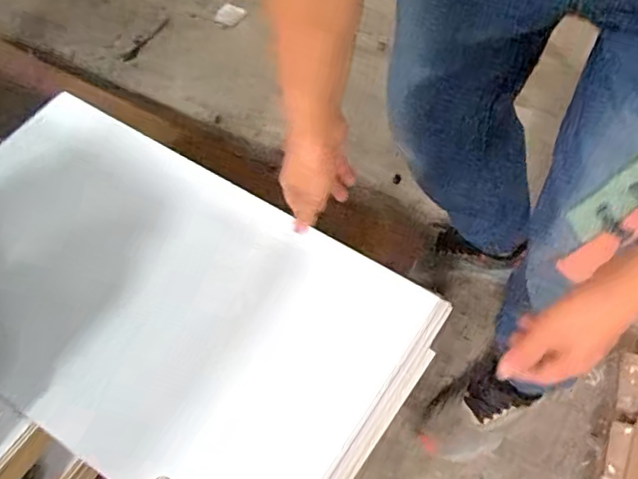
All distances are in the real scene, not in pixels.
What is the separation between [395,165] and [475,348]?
0.407 metres

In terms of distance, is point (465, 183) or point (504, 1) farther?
point (465, 183)

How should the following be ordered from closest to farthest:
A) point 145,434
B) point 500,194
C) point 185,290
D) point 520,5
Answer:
point 520,5 < point 145,434 < point 185,290 < point 500,194

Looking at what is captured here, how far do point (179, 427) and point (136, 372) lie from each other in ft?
0.251

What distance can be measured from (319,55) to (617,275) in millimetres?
269

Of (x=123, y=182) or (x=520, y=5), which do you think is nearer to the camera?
(x=520, y=5)

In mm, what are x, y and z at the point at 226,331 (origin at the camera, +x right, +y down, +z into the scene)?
(-105, 110, 681)

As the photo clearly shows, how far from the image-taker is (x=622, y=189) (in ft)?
1.536

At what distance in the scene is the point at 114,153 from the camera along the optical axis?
78.9cm

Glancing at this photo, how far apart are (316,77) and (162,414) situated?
0.373 m

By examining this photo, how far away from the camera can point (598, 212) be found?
488 millimetres

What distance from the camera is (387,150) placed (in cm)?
116.4

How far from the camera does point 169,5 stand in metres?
1.616

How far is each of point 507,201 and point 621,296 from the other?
454 mm

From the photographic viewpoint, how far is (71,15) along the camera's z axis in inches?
60.24

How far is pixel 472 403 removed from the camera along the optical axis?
0.838 meters

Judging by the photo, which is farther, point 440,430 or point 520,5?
point 440,430

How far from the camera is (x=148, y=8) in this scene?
158.6 cm

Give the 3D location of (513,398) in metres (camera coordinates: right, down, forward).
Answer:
(0.289, 0.234, 0.800)

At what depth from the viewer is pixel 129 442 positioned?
1.872 feet

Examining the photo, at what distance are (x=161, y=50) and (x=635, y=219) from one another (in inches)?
54.28

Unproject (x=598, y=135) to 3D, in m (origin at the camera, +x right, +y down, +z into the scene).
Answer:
(0.239, -0.087, 0.470)

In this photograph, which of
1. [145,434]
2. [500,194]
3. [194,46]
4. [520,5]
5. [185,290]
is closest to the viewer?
[520,5]
